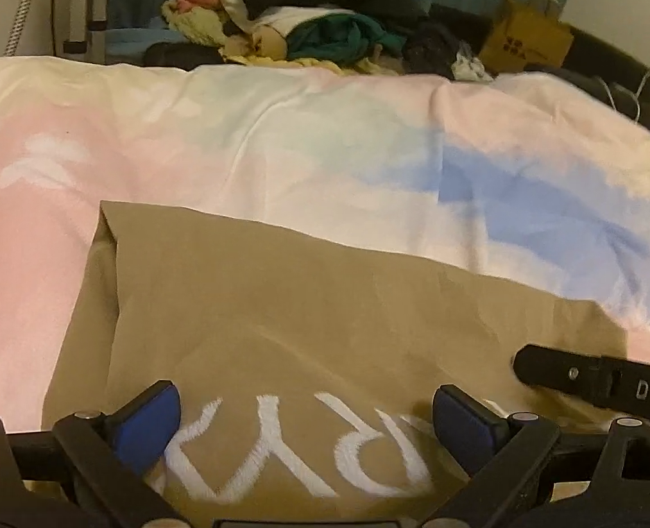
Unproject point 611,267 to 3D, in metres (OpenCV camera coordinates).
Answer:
(0.265, 0.001, 0.383)

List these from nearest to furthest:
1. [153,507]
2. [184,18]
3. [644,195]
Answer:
[153,507]
[644,195]
[184,18]

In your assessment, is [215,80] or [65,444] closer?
[65,444]

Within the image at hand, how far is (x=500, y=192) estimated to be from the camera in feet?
1.39

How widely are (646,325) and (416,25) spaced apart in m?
1.09

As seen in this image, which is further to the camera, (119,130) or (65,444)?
(119,130)

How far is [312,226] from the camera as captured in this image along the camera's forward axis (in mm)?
313

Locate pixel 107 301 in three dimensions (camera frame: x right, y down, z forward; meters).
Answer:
(-0.082, 0.014, 0.167)

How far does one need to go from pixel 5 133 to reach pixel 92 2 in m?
0.91

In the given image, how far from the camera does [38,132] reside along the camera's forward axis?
10.78 inches

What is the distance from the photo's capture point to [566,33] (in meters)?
1.38

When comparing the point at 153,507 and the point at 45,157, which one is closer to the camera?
the point at 153,507

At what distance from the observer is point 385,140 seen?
0.43 m

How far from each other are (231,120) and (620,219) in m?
0.42

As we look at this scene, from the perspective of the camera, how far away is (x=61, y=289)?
0.18 meters

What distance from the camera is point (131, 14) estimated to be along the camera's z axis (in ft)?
3.90

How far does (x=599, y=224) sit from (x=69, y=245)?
466mm

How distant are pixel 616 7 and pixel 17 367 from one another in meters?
2.08

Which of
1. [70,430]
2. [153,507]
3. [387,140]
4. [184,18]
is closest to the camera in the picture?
[153,507]

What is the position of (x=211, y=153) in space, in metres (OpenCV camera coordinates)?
(-0.087, -0.086, 0.355)

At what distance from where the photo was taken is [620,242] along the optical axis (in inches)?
16.42

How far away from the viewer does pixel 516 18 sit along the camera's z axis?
1.40 m

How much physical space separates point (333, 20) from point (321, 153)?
2.687 feet
